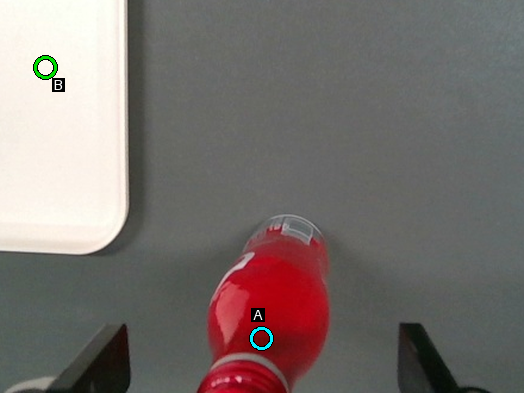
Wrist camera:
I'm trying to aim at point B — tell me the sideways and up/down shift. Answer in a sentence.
Depth aside, aligning with point B needs a move of 148 mm left and 104 mm up.
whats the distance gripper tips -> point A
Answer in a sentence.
Point A is located 13 mm from the end effector's fingertips.
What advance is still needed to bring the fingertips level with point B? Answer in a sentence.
In the gripper's forward direction, the gap from the tips to point B measures 155 mm.
